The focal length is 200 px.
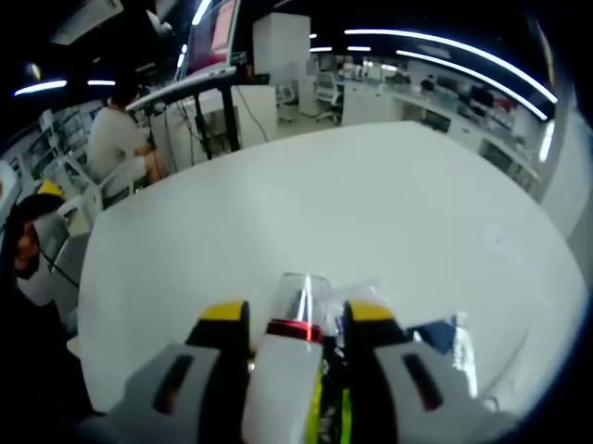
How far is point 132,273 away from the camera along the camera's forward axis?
0.169 m

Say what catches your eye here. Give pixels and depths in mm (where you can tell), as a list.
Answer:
- blue label (435, 338): 114 mm
- person (117, 138)
- white bottle (295, 325): 103 mm

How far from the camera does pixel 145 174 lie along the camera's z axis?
102.9 cm

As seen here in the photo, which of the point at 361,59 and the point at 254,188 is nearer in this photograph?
the point at 254,188

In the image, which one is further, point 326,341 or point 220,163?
point 220,163

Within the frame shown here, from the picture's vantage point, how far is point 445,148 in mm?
462

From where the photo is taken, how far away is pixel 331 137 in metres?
0.442

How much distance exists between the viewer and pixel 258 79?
3.478 metres

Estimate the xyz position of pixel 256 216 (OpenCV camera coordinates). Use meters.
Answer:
(-0.049, -0.003, 0.238)

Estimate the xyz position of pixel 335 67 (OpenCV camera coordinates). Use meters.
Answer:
(0.986, -3.706, 3.609)

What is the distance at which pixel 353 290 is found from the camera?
6.43 inches

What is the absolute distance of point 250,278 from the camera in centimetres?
17.5

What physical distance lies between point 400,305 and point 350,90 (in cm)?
285.0

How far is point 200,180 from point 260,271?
0.716 ft

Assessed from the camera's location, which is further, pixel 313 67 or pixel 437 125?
pixel 313 67

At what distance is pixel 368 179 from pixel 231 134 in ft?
1.689

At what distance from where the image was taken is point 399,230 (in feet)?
0.708

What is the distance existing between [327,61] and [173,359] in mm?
5295
